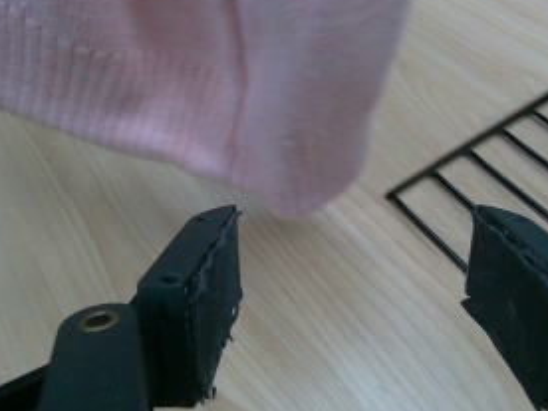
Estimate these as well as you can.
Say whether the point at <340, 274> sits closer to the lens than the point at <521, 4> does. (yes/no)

yes

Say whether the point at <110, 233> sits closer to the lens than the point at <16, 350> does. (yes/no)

no

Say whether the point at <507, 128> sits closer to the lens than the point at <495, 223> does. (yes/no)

no

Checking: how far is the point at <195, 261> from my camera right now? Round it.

8 cm

